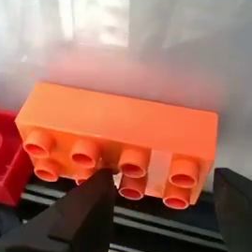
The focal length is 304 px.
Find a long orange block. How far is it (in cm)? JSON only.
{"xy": [120, 140], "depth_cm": 9.0}
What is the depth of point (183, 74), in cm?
9.0
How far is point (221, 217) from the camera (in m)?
0.09
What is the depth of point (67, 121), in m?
0.09
